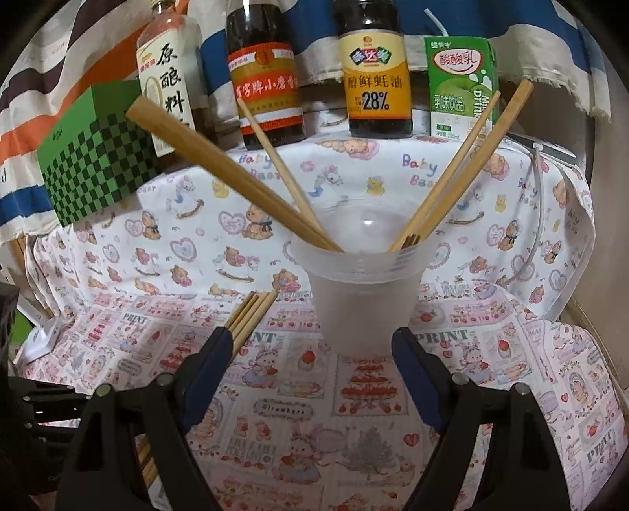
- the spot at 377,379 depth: 16.0 cm
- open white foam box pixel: No open white foam box in view
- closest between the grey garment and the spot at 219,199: No grey garment in this image
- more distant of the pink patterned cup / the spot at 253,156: Not in frame
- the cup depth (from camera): 13.1 cm
